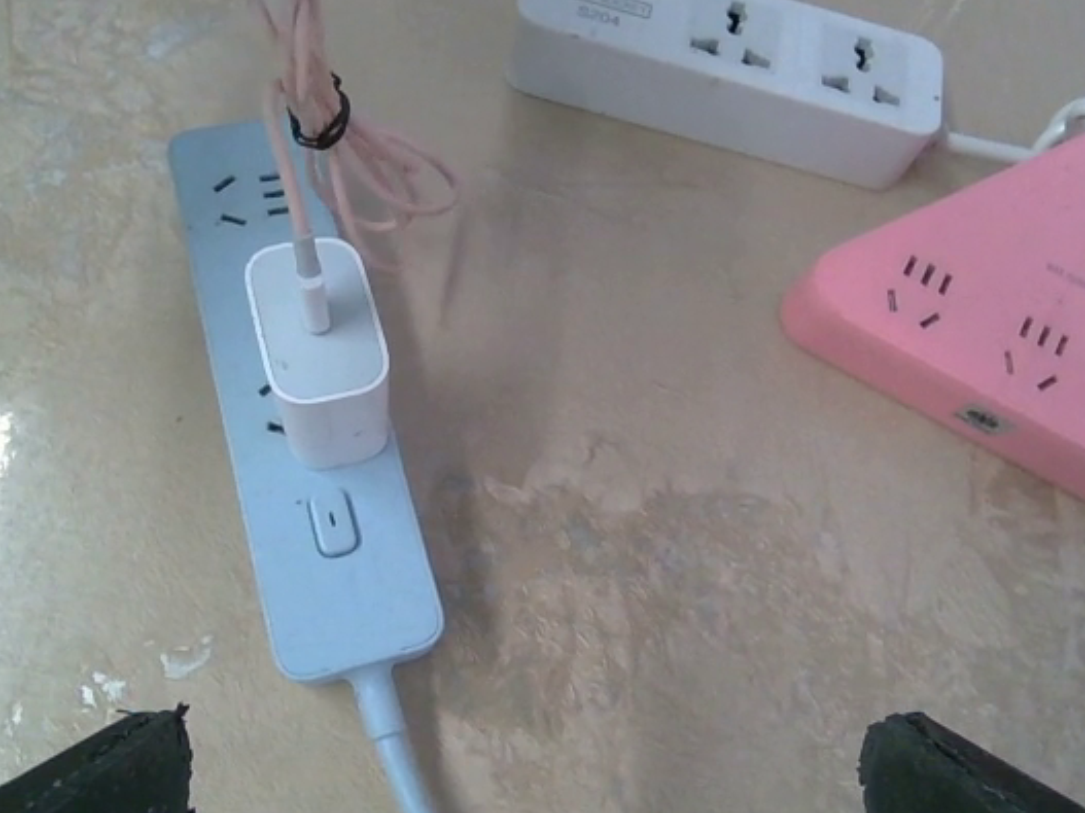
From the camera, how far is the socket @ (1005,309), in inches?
Approximately 10.2 in.
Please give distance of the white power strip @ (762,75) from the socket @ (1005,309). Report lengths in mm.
Approximately 117 mm.
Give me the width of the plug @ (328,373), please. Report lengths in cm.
Approximately 2.7 cm.
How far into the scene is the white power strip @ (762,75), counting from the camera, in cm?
Approximately 28.5 cm.
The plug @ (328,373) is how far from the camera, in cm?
Approximately 18.1 cm.
